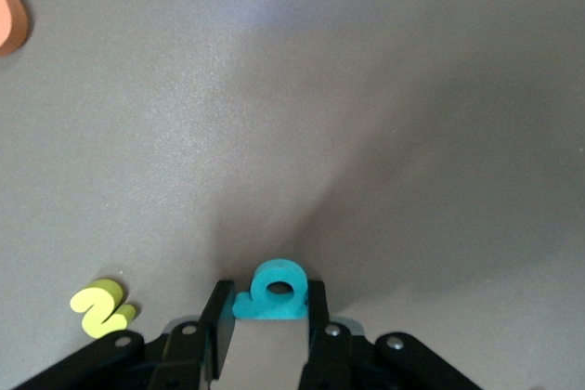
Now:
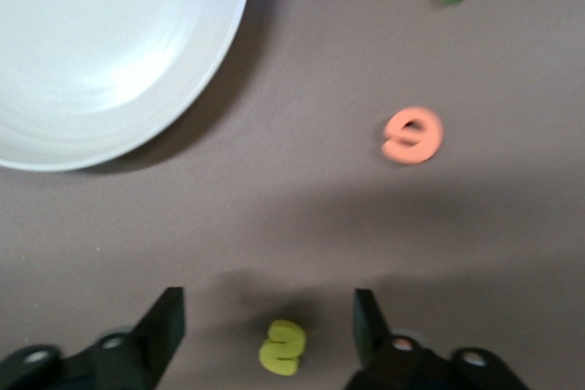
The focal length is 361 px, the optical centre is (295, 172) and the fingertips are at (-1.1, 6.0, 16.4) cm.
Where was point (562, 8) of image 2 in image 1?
out of view
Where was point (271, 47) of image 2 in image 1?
out of view
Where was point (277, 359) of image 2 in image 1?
[102, 323]
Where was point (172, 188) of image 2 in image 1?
out of view
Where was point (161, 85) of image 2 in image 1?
out of view
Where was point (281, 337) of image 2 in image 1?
[86, 302]
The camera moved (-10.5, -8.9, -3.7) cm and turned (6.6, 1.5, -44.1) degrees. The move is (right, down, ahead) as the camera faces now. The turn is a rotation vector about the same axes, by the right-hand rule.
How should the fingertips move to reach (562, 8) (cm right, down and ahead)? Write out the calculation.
In image 1: out of view, so can't triangulate
Depth ≈ 17.2 cm
Right of the camera ≈ 12.9 cm
Down from the camera ≈ -7.9 cm
Offset = (right, down, depth) - fingertips = (12.9, -7.9, 17.2) - (-1.1, 6.0, 16.4) = (14.0, -13.9, 0.8) cm
Would the fingertips close on that exact spot? no
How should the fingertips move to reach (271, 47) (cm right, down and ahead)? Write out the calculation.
In image 1: out of view, so can't triangulate
Depth ≈ 18.5 cm
Right of the camera = (x - centre x) · depth / focal length = (271 - 295) · 18.5 / 361 = -1.2 cm
Down from the camera = (y - centre y) · depth / focal length = (47 - 172) · 18.5 / 361 = -6.4 cm
Offset = (right, down, depth) - fingertips = (-1.2, -6.4, 18.5) - (-1.1, 6.0, 16.4) = (-0.1, -12.4, 2.1) cm
Would the fingertips close on that exact spot? no
